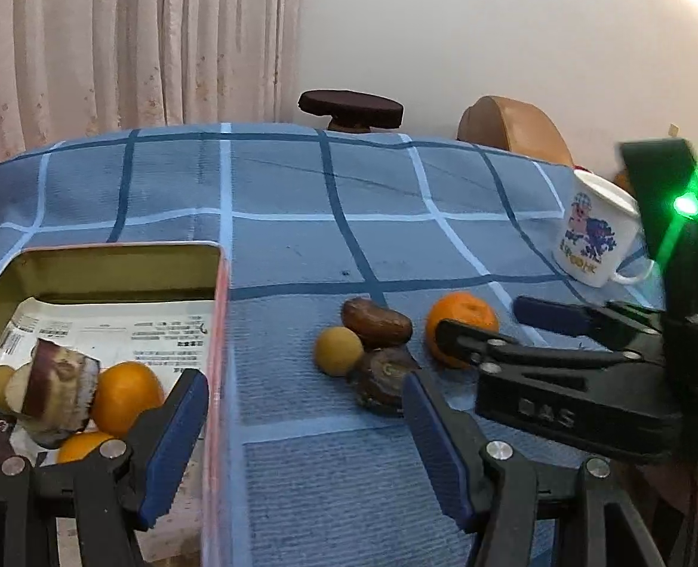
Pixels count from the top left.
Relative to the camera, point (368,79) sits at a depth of 221.9 centimeters.
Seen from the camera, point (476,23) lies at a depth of 182.5 centimeters.
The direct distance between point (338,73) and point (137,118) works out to 155.9 centimeters.
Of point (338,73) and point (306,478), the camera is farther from point (338,73).
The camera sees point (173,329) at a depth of 19.7 centimeters.
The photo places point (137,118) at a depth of 109.9 centimeters.
